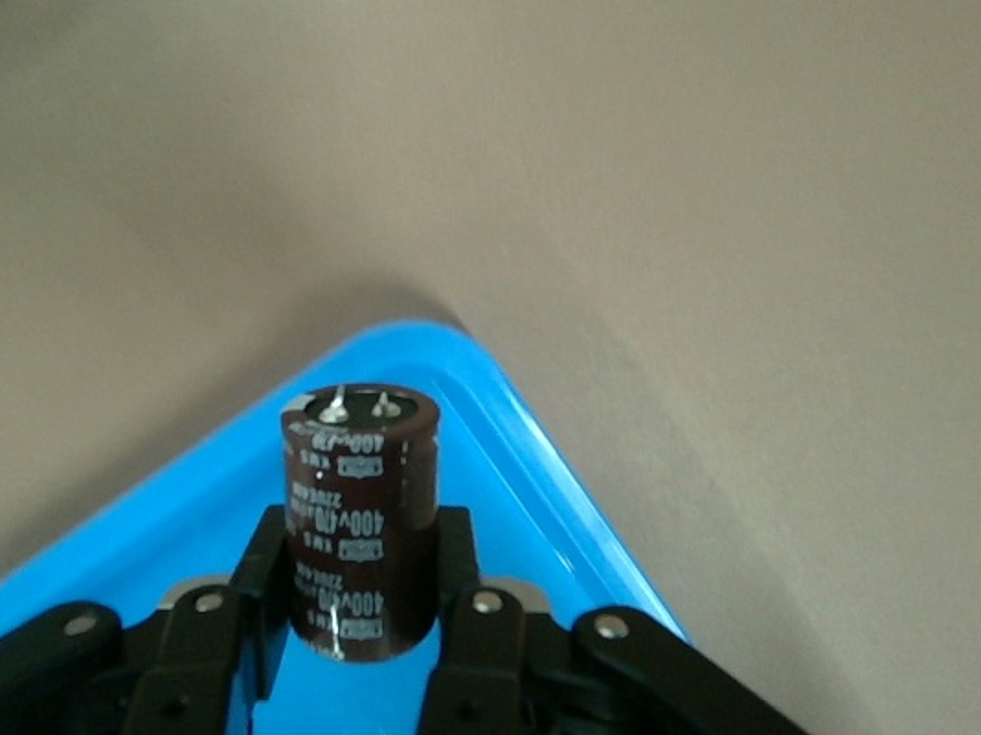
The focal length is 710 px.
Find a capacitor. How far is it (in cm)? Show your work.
Location: (353, 522)
Edges: (360, 384), (360, 662)
Span in pixels = 662 - 384 = 278 px
Actual span ≈ 5.1 cm
Depth = focal length * actual span / span in pixels = 710 * 5.1 / 278 = 13.0 cm
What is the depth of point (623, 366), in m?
0.270
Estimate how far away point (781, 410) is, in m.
0.271
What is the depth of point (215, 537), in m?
0.280
